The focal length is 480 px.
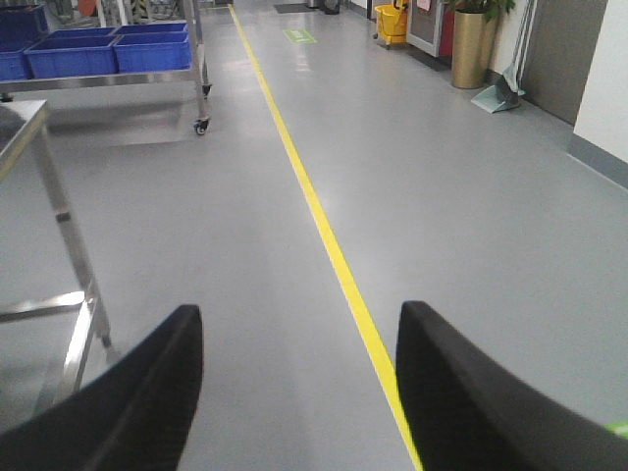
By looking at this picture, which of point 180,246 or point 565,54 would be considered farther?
point 565,54

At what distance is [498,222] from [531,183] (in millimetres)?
430

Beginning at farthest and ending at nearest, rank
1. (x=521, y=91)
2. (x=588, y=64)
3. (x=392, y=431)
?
(x=521, y=91) > (x=588, y=64) > (x=392, y=431)

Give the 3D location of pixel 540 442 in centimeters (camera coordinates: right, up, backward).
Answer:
(3.5, -3.4, -7.3)

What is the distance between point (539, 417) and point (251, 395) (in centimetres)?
133.4

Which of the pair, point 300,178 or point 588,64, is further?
point 588,64

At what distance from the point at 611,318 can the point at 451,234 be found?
0.616 meters

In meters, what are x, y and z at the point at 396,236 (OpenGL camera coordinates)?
(0.375, -0.093, -1.948)

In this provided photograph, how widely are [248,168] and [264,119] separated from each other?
2.425 feet

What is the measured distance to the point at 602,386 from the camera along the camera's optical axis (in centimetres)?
131.2

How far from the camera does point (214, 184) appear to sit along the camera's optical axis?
239.6 cm

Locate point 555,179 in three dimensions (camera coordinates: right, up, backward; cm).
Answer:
(120.2, 16.6, -232.9)

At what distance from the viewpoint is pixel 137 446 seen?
85 mm

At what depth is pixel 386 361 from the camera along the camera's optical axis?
1401 mm

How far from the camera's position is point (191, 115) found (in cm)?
327.2

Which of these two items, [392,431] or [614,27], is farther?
[614,27]

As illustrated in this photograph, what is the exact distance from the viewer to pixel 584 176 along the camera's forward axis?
2.352 m

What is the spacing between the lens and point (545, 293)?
1633 mm

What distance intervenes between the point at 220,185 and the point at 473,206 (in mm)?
1187

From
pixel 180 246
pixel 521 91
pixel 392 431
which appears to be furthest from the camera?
pixel 521 91

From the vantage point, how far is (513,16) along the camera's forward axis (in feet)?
10.672

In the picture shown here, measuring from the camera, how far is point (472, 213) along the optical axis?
2.089m

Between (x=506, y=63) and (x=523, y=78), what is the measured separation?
19.2 cm
